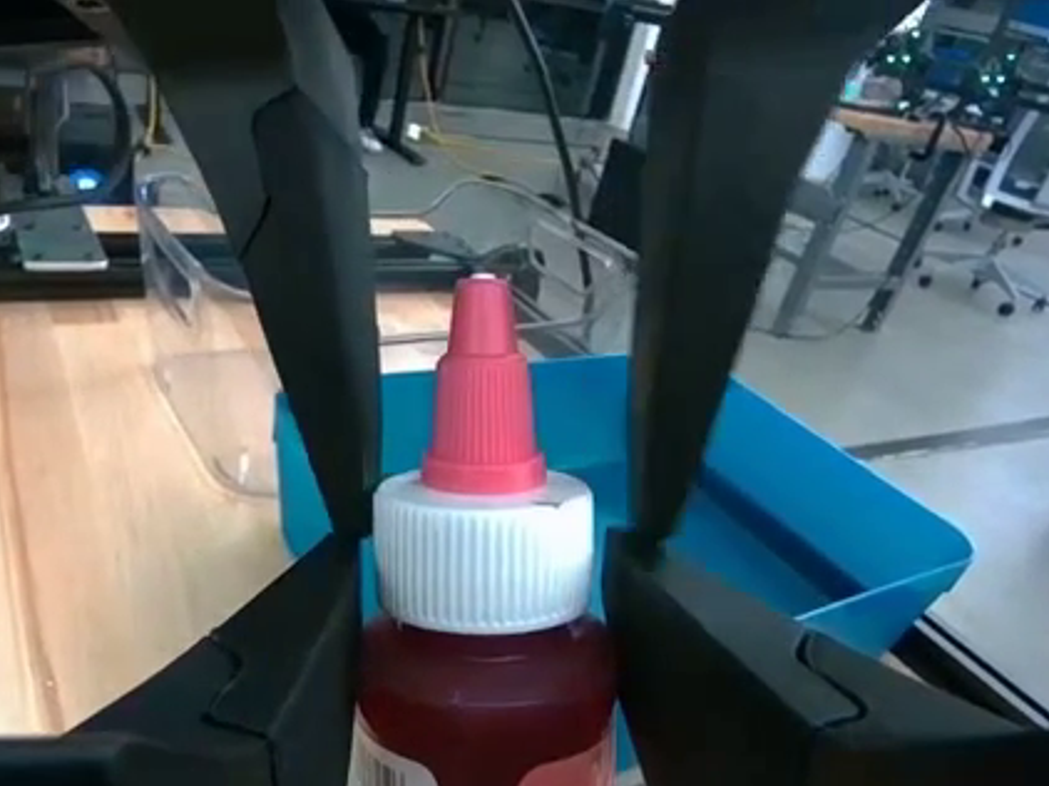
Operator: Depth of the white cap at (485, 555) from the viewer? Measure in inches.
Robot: 3 in
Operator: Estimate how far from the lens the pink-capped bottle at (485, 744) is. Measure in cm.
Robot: 9 cm
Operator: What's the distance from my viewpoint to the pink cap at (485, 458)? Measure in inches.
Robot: 4 in
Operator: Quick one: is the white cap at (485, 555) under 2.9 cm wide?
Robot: yes
